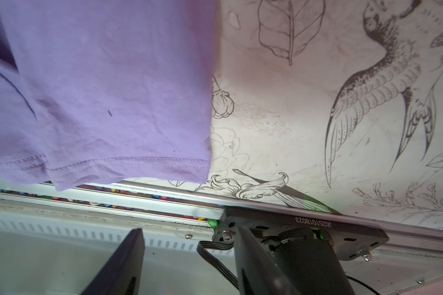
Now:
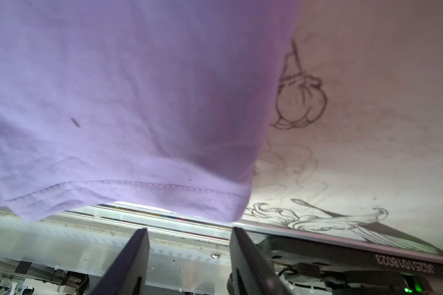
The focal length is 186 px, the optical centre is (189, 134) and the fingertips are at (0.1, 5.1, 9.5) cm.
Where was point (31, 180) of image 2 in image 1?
[70, 155]
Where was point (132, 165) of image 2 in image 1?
[138, 143]
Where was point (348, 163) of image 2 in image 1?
[254, 139]
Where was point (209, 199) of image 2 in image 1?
[186, 166]
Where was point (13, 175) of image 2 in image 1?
[61, 150]
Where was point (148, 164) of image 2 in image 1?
[148, 142]
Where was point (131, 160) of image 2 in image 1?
[138, 138]
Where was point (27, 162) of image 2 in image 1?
[71, 142]
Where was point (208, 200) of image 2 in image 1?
[185, 166]
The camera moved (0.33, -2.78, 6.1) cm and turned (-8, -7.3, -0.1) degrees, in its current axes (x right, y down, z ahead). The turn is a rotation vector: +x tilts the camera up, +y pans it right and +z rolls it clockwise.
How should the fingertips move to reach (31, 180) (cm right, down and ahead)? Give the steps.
In image 1: (70, 155)
Lens distortion: small
With the camera's turn undone = (70, 155) rotated by (8, 7.3, 0.1) degrees = (102, 128)
Shift in x = 102 - 31 = 71 px
Pixels from centre = 102 - 189 = -87 px
Depth = (focal length × move right - pixels from centre × move ahead) / shift = (186 × 0.33 - (-87) × 6.1) / 71 = (61.38 - (-530.7)) / 71 = 592.08 / 71 = 8.3 cm
Right of the camera ≈ -7.1 cm
Down from the camera ≈ 1.9 cm
From the fingertips = (right, down, depth) - fingertips = (-7.1, 1.9, 8.3) - (0.1, 5.1, 9.5) = (-7.2, -3.2, -1.2) cm
Between the fingers? no
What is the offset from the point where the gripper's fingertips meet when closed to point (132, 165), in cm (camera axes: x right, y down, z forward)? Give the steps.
In image 1: (138, 143)
Lens distortion: small
With the camera's turn undone = (138, 143) rotated by (8, 7.3, 0.1) degrees = (163, 117)
Shift in y = 117 - 165 = -48 px
Pixels from centre = 117 - 134 = -17 px
Depth = (focal length × move down - pixels from centre × move ahead) / shift = (186 × (-2.78) - (-17) × 6.1) / (-48) = (-517.08 - (-103.7)) / (-48) = -413.38 / (-48) = 8.6 cm
Right of the camera = (x - centre x) × depth / focal length = (132 - 189) × 8.6 / 186 = -2.6 cm
Down from the camera = (y - centre y) × depth / focal length = (165 - 134) × 8.6 / 186 = 1.4 cm
From the fingertips = (right, down, depth) - fingertips = (-2.6, 1.4, 8.6) - (0.1, 5.1, 9.5) = (-2.7, -3.7, -0.9) cm
Between the fingers? no
